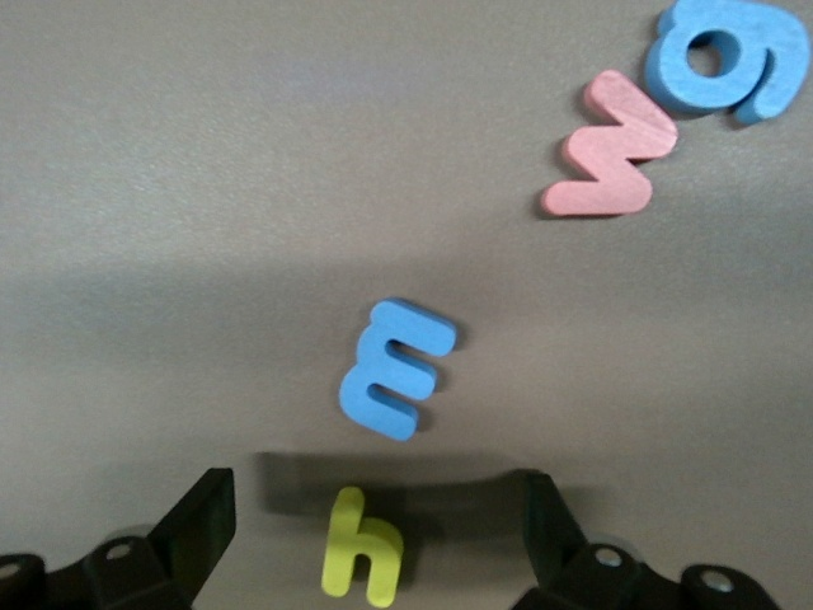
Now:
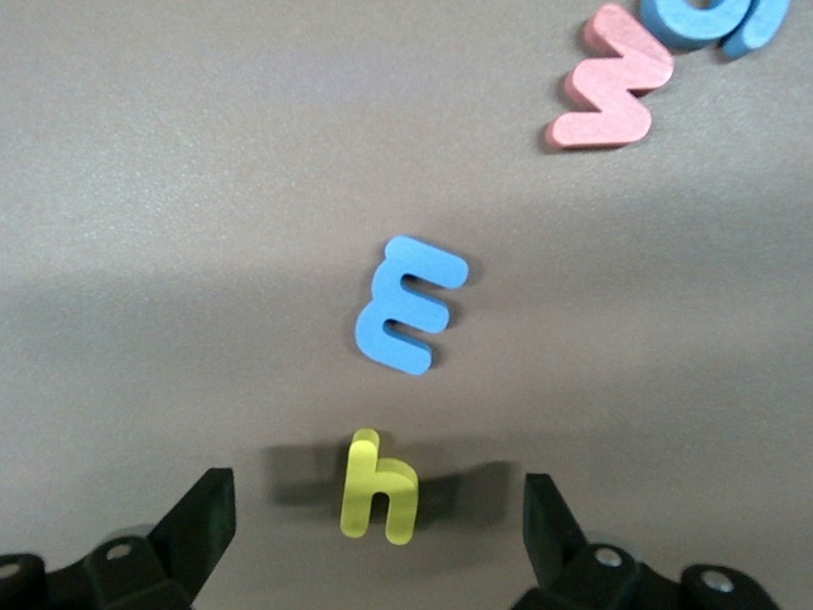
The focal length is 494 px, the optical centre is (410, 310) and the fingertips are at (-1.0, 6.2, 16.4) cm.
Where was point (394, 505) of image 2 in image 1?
[376, 568]
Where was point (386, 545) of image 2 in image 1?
[367, 606]
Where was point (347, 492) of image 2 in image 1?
[328, 551]
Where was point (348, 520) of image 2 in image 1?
[330, 578]
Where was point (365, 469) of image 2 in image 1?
[347, 529]
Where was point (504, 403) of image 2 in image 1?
[493, 471]
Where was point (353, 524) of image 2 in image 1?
[335, 583]
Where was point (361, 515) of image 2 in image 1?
[342, 575]
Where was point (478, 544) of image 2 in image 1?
out of view
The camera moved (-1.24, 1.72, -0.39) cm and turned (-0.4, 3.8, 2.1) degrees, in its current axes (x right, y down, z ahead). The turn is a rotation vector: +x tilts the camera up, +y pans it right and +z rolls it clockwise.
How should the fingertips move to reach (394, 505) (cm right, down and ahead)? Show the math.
Match in image 1: (376, 568)
Lens distortion: small
Corrected for the turn = (376, 568) rotated by (0.4, -3.8, -2.1) degrees = (353, 567)
Parallax in y = 567 − 505 = 62 px
Pixels from centre = 567 − 310 = 257 px
Depth = (focal length × move down − pixels from centre × move ahead) ÷ parallax = (494 × 1.72 − 257 × (-0.39)) ÷ 62 = (849.68 − (-100.23)) ÷ 62 = 949.91 ÷ 62 = 15.3 cm
Right of the camera = (x − centre x) × depth ÷ focal length = (394 − 410) × 15.3 ÷ 494 = -0.5 cm
Down from the camera = (y − centre y) × depth ÷ focal length = (505 − 310) × 15.3 ÷ 494 = 6.0 cm
Offset = (right, down, depth) − fingertips = (-0.5, 6.0, 15.3) − (-1.0, 6.2, 16.4) = (0.5, -0.2, -1.1) cm
Between the fingers? yes
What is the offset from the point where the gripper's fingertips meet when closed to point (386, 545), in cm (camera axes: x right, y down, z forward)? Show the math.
Match in image 1: (367, 606)
Lens distortion: small
Corrected for the turn = (367, 606) rotated by (0.4, -3.8, -2.1) degrees = (345, 605)
Parallax in y = 605 − 545 = 60 px
Pixels from centre = 605 − 310 = 295 px
Depth = (focal length × move down − pixels from centre × move ahead) ÷ parallax = (494 × 1.72 − 295 × (-0.39)) ÷ 60 = (849.68 − (-115.05)) ÷ 60 = 964.73 ÷ 60 = 16.1 cm
Right of the camera = (x − centre x) × depth ÷ focal length = (386 − 410) × 16.1 ÷ 494 = -0.8 cm
Down from the camera = (y − centre y) × depth ÷ focal length = (545 − 310) × 16.1 ÷ 494 = 7.7 cm
Offset = (right, down, depth) − fingertips = (-0.8, 7.7, 16.1) − (-1.0, 6.2, 16.4) = (0.2, 1.5, -0.3) cm
Between the fingers? maybe
